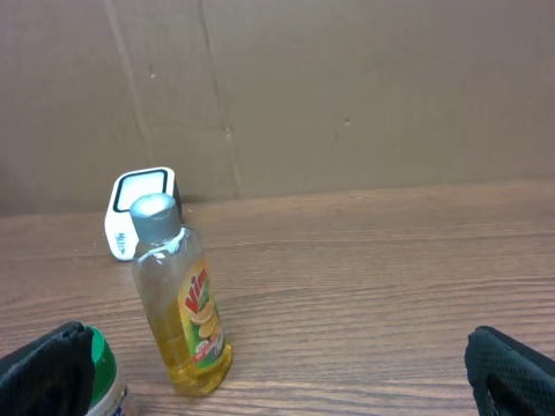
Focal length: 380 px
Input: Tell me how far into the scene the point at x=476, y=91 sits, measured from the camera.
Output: ~53.0 cm
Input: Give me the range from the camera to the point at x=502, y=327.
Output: ~32.1 cm
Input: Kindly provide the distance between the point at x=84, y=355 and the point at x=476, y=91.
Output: ~58.7 cm
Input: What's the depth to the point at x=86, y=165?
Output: ~67.6 cm
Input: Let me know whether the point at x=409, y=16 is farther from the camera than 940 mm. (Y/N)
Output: N
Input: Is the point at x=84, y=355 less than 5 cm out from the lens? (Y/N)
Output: N
